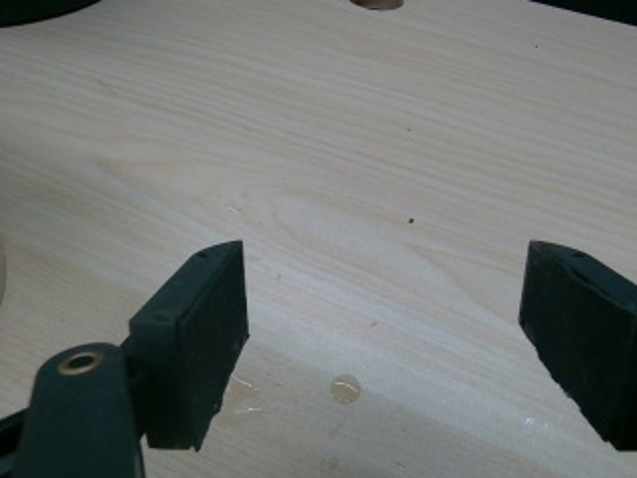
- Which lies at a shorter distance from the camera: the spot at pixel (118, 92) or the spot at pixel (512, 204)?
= spot at pixel (512, 204)
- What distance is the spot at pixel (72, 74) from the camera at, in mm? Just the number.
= 268
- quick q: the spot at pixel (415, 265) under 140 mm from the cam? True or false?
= False
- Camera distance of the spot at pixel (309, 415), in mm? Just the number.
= 143
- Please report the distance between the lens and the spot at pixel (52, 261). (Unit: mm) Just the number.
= 179
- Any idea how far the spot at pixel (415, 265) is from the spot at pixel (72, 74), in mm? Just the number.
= 235
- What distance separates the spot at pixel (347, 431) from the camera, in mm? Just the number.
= 140
